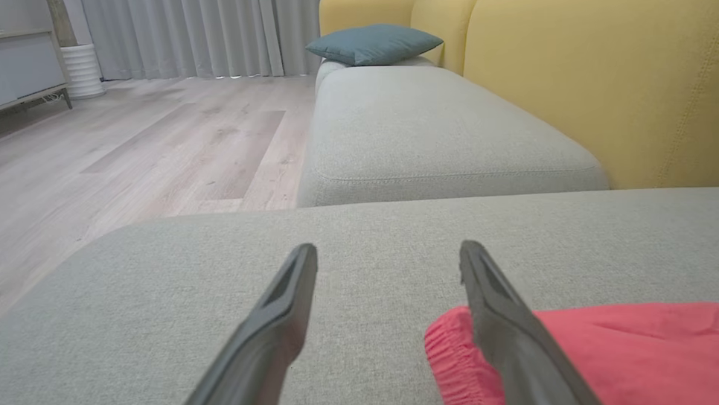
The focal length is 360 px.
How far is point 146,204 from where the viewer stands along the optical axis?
1277 mm

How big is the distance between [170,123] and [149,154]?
525mm

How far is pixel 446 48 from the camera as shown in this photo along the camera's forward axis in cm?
170.5

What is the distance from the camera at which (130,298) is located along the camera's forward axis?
11.99 inches

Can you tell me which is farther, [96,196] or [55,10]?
[55,10]

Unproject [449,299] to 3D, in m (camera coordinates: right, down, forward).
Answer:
(0.068, 0.074, 0.269)

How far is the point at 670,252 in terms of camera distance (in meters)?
0.304

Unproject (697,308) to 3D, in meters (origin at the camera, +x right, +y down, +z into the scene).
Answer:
(0.219, 0.068, 0.210)

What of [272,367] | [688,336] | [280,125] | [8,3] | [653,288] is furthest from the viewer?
[8,3]

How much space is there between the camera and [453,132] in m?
0.694

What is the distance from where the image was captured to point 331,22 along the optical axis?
2662mm

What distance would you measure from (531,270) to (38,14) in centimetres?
368.6

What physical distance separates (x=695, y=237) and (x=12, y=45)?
9.945 feet

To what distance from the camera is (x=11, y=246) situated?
42.23 inches

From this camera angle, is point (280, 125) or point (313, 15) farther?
point (313, 15)

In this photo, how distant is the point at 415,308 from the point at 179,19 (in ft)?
12.832

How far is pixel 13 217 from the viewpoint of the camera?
1222 millimetres

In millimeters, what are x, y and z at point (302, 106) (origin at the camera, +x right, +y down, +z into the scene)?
(-371, -630, 2467)

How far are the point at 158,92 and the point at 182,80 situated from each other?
1.600 ft

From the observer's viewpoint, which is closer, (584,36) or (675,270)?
(675,270)

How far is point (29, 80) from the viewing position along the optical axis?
87.95 inches

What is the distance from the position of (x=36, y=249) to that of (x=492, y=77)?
4.877 feet

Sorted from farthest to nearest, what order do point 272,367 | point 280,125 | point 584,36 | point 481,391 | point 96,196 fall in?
point 280,125, point 96,196, point 584,36, point 481,391, point 272,367
